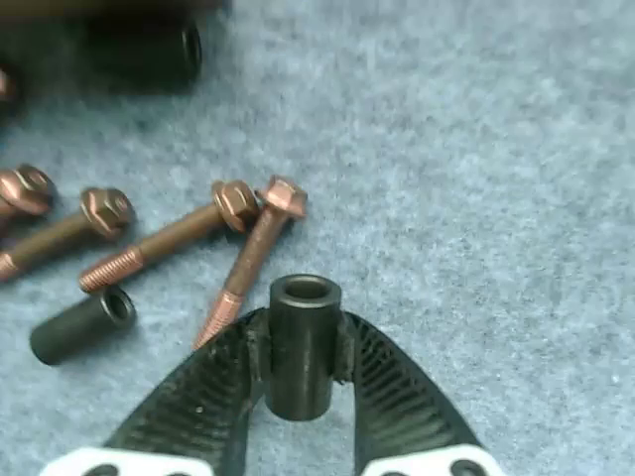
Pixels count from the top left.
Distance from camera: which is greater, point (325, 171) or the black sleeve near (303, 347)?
point (325, 171)
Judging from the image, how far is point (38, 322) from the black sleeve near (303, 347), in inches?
5.0 inches
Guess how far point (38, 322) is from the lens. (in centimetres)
17.8 centimetres
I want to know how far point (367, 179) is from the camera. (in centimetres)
16.8 centimetres
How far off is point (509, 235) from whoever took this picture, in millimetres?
167 millimetres
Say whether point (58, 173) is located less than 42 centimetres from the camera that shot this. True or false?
true
